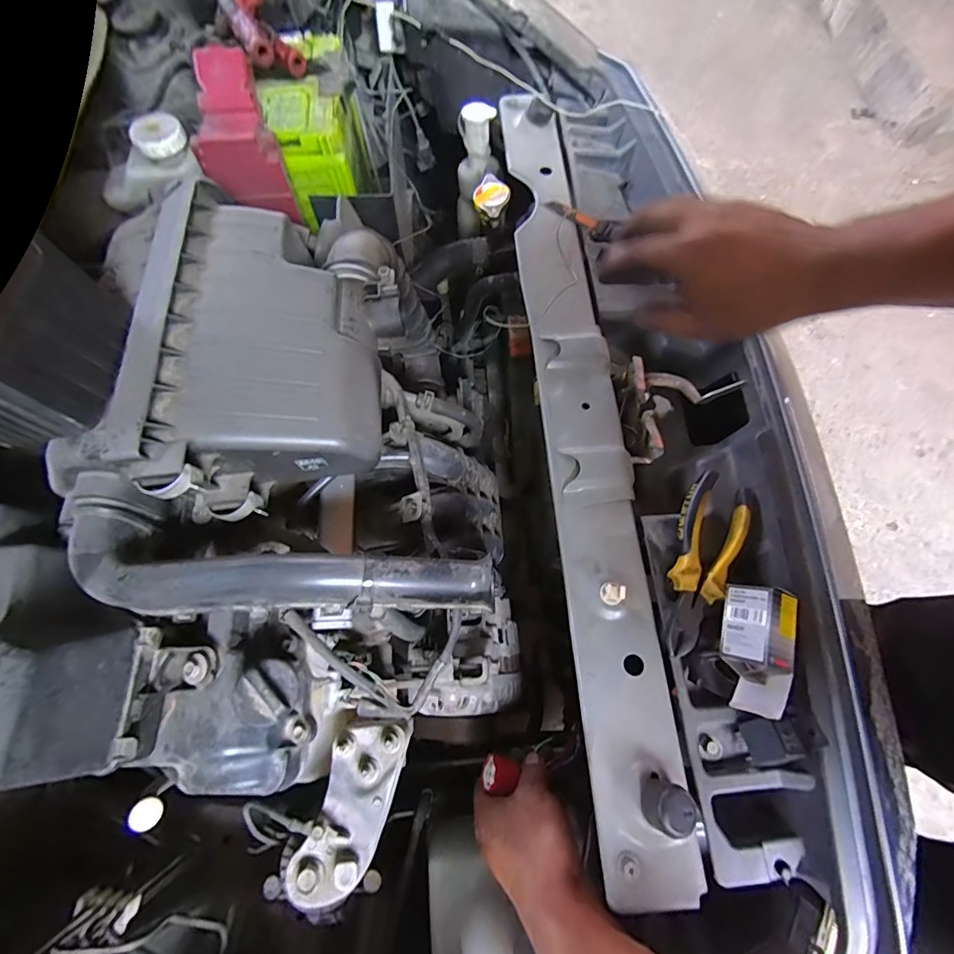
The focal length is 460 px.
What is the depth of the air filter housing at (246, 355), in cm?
37.9
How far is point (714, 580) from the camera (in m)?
0.37
